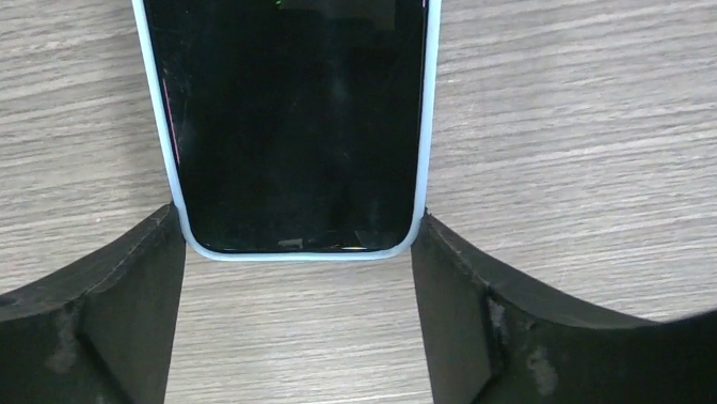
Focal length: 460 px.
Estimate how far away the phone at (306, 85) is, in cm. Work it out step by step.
True size ≈ 7.7 cm
Edges: (149, 85), (433, 85)
Size in the image = 433 − 149 = 284 px
Distance = focal length × true size / size in the image = 460 × 7.7 / 284 = 12.5 cm
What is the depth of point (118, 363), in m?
0.09
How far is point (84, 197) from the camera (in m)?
0.15
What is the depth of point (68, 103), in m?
0.14
